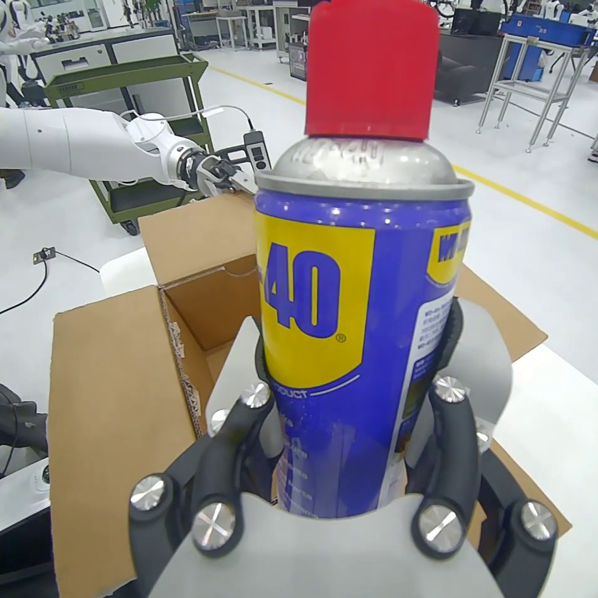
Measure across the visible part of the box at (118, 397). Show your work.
True size ≈ 43.8 cm
Edges: (52, 543), (210, 199)
Apparent size = √((210 - 52)² + (543 - 199)²) = 379 px
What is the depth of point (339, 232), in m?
0.068
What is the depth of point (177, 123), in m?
1.578
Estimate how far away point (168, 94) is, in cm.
152.2
